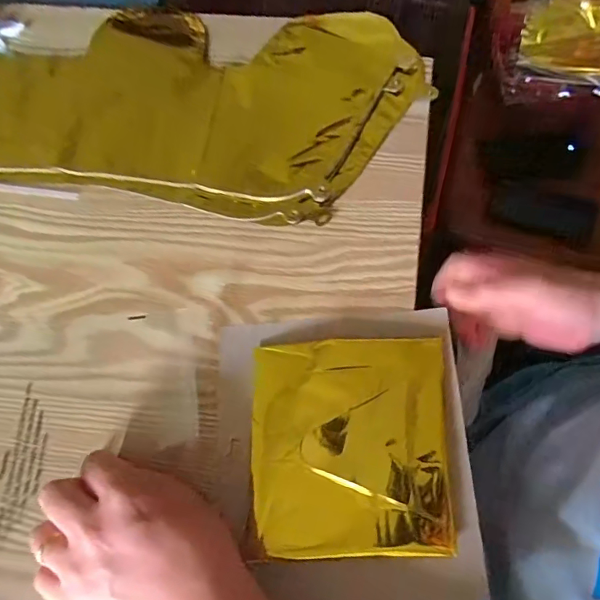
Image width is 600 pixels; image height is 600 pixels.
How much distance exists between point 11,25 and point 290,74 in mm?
277

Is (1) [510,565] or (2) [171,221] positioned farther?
(2) [171,221]

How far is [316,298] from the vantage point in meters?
0.352

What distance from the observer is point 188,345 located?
0.349m

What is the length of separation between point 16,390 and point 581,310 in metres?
0.389

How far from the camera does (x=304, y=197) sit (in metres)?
0.391

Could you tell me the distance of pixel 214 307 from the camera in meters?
0.360

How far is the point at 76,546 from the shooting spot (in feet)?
0.782

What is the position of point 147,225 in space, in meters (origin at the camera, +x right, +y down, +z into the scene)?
(-0.118, -0.054, 0.400)

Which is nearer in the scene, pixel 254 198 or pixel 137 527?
pixel 137 527

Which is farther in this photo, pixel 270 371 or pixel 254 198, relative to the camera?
pixel 254 198

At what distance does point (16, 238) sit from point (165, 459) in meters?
0.229

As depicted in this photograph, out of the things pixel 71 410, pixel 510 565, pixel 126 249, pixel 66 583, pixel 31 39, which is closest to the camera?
pixel 66 583

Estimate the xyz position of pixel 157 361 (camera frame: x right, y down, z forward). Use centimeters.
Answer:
(-10.0, 4.7, 34.7)

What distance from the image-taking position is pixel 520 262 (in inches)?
12.82

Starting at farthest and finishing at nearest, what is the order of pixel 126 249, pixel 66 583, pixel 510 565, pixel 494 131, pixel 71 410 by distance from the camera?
pixel 494 131, pixel 126 249, pixel 71 410, pixel 510 565, pixel 66 583

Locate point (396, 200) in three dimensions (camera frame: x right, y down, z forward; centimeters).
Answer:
(7.8, -7.5, 38.2)

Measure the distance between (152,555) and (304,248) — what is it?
0.233m

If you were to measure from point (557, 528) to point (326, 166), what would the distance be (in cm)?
30.4

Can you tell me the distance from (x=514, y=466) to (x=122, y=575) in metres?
0.278

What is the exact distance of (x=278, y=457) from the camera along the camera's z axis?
0.293 metres

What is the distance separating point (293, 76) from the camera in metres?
0.443

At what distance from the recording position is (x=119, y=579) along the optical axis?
23.0cm
